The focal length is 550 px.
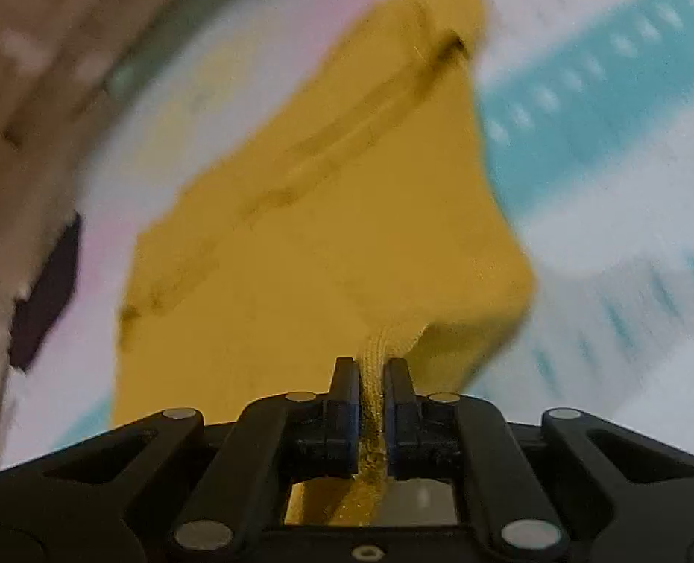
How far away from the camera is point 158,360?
0.438m

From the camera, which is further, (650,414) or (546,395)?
(546,395)

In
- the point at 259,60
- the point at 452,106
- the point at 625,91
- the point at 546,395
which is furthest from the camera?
the point at 259,60

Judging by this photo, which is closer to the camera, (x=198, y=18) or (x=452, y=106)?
(x=452, y=106)

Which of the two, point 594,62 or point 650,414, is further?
point 594,62

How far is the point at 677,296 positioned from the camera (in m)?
0.180

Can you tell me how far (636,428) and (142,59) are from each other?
1.290 m

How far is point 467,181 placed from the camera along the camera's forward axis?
0.284 meters

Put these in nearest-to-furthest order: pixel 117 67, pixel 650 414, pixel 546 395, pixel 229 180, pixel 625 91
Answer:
pixel 650 414 < pixel 546 395 < pixel 625 91 < pixel 229 180 < pixel 117 67

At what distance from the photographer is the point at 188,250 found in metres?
0.490

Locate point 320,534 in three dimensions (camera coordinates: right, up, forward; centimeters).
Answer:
(-0.3, -3.0, 6.1)

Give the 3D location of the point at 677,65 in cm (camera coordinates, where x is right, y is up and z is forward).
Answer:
(15.8, 10.2, 21.8)

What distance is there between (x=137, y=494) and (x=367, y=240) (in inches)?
10.29

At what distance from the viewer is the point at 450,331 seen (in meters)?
0.231

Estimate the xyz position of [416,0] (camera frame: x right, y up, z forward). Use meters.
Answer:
(0.053, 0.220, 0.396)

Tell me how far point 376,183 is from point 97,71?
1163 millimetres

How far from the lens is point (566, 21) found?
287 mm

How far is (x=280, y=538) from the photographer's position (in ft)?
0.198

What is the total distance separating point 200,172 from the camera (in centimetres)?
57.6

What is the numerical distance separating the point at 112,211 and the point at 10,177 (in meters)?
0.731

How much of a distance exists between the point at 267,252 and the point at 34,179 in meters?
1.000

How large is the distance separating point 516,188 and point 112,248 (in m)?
0.570

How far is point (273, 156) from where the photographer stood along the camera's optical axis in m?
0.446
